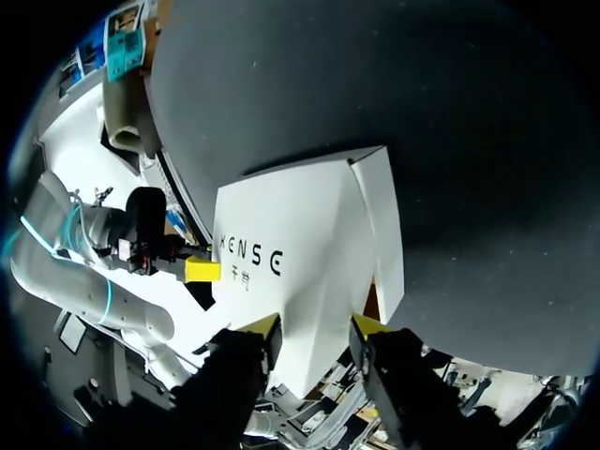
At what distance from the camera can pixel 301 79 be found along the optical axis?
0.354ft

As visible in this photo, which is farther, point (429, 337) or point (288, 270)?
point (429, 337)

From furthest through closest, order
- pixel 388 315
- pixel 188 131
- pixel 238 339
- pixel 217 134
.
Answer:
pixel 188 131 > pixel 217 134 > pixel 388 315 > pixel 238 339

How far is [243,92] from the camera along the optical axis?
0.15 metres

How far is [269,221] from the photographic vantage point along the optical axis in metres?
0.14

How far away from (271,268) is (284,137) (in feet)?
0.37

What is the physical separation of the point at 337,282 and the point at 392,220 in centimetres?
5.7

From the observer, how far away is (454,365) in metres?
1.32

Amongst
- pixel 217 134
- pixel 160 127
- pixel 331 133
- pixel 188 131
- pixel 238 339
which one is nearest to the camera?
pixel 238 339

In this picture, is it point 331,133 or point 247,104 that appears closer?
point 331,133

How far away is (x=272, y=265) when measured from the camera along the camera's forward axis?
0.13 m

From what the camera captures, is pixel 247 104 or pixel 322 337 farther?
pixel 247 104

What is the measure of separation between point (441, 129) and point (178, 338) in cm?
399.0

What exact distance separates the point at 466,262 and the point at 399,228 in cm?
5.9

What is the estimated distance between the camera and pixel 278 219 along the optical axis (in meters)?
0.13

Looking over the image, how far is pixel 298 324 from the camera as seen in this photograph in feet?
0.37

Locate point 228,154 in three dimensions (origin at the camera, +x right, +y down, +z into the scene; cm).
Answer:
(-11.7, -11.8, 23.7)

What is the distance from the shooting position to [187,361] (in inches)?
106.72

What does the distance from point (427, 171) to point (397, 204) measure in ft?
0.12

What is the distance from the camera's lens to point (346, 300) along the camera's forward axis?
111 millimetres

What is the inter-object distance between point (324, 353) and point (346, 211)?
9.1cm

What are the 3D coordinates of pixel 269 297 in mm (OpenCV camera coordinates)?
(-31, 42, 135)

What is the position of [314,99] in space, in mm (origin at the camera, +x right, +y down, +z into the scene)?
(1, -100, 115)
